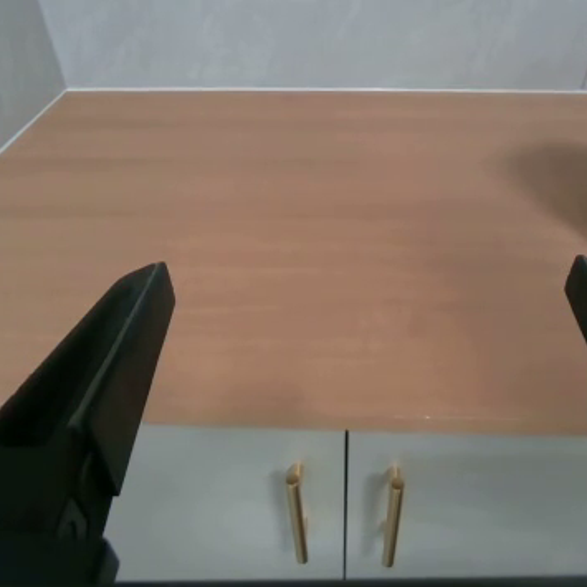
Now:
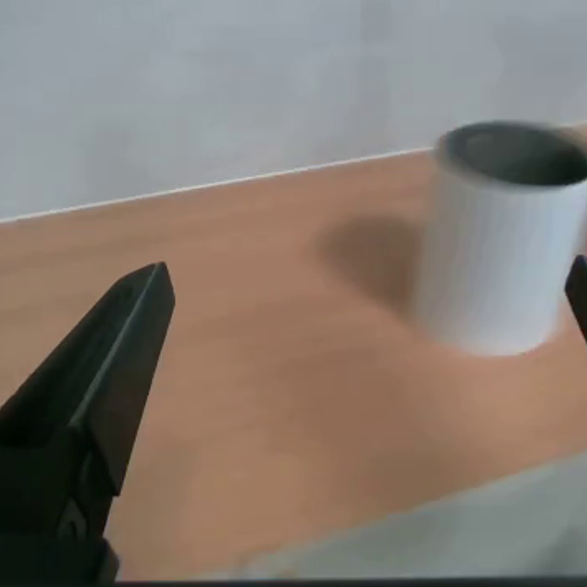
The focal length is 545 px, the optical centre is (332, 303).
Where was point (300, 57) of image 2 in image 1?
out of view
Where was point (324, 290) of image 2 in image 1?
[506, 202]
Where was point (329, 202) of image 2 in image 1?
[527, 126]
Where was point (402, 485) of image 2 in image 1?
[564, 403]
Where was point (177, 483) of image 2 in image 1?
[310, 335]
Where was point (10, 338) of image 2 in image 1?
[183, 182]
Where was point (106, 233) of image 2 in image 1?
[289, 118]
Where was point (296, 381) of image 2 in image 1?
[457, 275]
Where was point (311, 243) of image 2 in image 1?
[499, 159]
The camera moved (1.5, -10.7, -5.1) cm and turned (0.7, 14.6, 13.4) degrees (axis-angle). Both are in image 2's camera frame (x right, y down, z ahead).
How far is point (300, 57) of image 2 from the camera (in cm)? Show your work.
In image 1: out of view, so can't triangulate
Depth by eye ≈ 77.5 cm
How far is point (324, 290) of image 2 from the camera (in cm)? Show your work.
In image 1: (506, 202)
Lens distortion: small
Without the rotation = (506, 202) rotated by (-0.7, -14.6, -13.4) degrees = (337, 193)
Shift in y = 193 − 290 = -97 px
Pixels from centre = 193 − 303 = -110 px
Depth = (focal length × move down − pixels from centre × move ahead) / shift = (545 × (-10.7) − (-110) × (-5.1)) / (-97) = (-5831.5 − 561) / (-97) = -6392.5 / (-97) = 65.9 cm
